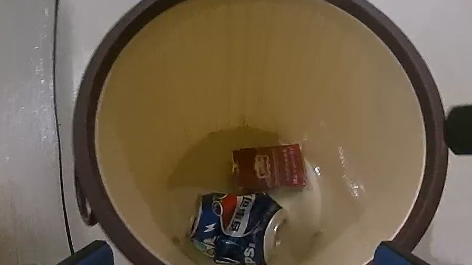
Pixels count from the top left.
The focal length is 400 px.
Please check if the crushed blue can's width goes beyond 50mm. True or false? true
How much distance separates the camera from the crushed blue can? 413mm
